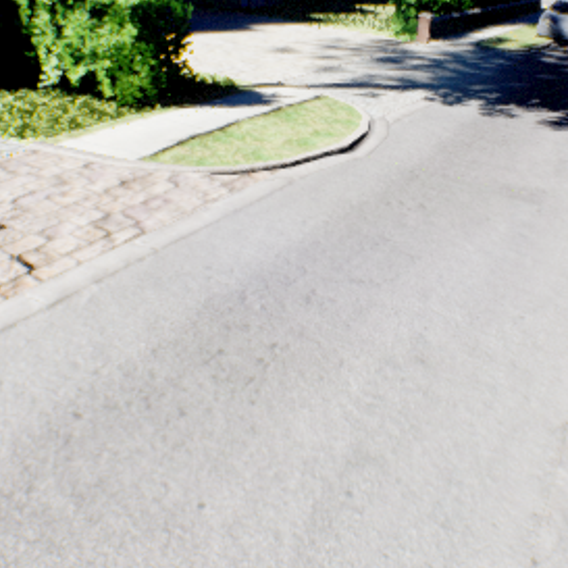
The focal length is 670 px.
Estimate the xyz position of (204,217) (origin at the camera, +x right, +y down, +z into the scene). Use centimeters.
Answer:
(-91, -84, 809)

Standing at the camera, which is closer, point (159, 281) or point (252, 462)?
point (252, 462)

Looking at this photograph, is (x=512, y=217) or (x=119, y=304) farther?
(x=512, y=217)

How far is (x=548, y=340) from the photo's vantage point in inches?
240

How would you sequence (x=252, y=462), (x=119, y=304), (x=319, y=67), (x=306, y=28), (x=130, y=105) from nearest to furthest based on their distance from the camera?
(x=252, y=462) < (x=119, y=304) < (x=130, y=105) < (x=319, y=67) < (x=306, y=28)

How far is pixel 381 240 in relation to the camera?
7.77 m

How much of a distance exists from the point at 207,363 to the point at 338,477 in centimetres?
154

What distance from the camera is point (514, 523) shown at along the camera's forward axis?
14.3 ft

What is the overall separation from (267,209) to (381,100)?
6532mm

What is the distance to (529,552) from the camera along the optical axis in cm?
418

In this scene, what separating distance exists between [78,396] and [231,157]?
530cm

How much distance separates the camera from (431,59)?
61.2 ft

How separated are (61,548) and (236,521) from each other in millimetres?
952

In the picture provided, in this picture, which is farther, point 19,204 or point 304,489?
point 19,204

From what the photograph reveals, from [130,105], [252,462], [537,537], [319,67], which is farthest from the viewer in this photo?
[319,67]

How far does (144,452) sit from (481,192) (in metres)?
6.32

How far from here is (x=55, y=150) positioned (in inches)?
386

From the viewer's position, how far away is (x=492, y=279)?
23.1 ft

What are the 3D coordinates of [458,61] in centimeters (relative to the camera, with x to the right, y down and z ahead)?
(523, -667, 1869)

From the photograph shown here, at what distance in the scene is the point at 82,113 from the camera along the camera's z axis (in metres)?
11.4

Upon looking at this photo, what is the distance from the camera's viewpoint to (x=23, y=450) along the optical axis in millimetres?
4844

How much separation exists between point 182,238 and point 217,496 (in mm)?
3611

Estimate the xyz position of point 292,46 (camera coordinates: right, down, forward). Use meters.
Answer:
(0.23, -7.18, 19.28)
